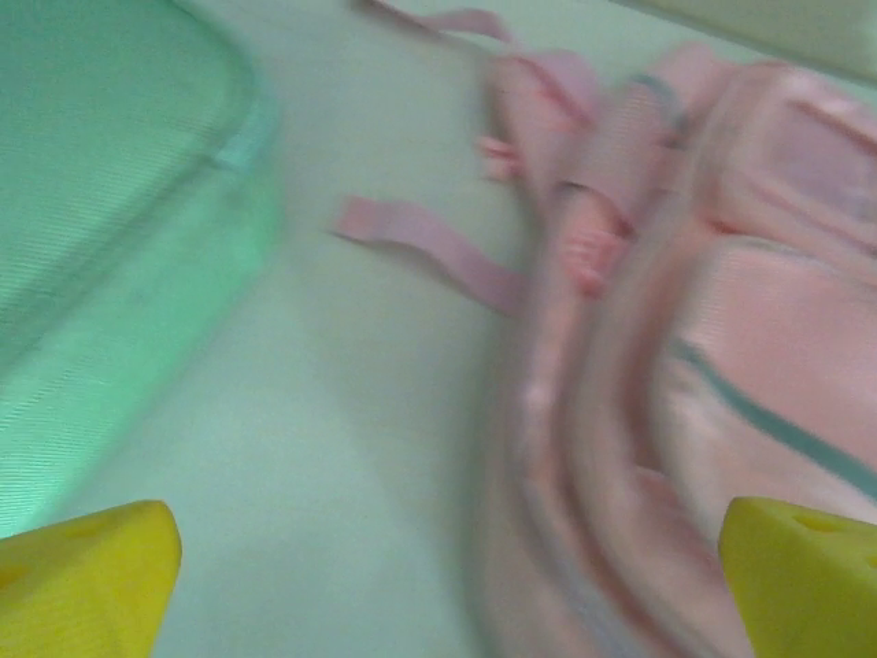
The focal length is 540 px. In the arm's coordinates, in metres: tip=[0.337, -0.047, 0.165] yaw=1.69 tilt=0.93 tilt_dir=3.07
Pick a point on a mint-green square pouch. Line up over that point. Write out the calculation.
Mint-green square pouch: pixel (111, 206)
Spot straight below the gripper: (362, 554)
Gap right in the image: about -0.092 m
Gap up in the image: about 0.096 m
Image right, in the arm's axes = (cos(yaw), sin(yaw)) = (cos(1.69), sin(1.69)) = (-0.119, 0.993)
Image up, in the arm's axes = (-sin(yaw), cos(yaw)) = (-0.993, -0.119)
Move = gap right * image right + gap up * image up = -0.092 * (-0.119, 0.993) + 0.096 * (-0.993, -0.119) = (-0.084, -0.103) m
Goal = tip + move = (0.337, -0.047) + (-0.084, -0.103) = (0.253, -0.150) m
Distance to move = sqrt((-0.084)^2 + (-0.103)^2) = 0.133 m
Lined up before the move (within 0.02 m)? 0.133 >= 0.02, so no
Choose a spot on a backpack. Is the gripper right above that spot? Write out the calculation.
Backpack: pixel (740, 315)
Spot straight below the gripper: (362, 554)
Gap right in the image: about 0.145 m
Gap up in the image: about 0.090 m
Image right, in the arm's axes = (cos(yaw), sin(yaw)) = (cos(1.69), sin(1.69)) = (-0.119, 0.993)
Image up, in the arm's axes = (-sin(yaw), cos(yaw)) = (-0.993, -0.119)
Move = gap right * image right + gap up * image up = 0.145 * (-0.119, 0.993) + 0.090 * (-0.993, -0.119) = (-0.107, 0.133) m
Goal = tip + move = (0.337, -0.047) + (-0.107, 0.133) = (0.230, 0.086) m
Distance to move = sqrt((-0.107)^2 + 0.133^2) = 0.171 m
Lined up (within 0.02 m)? 0.171 >= 0.02, so no
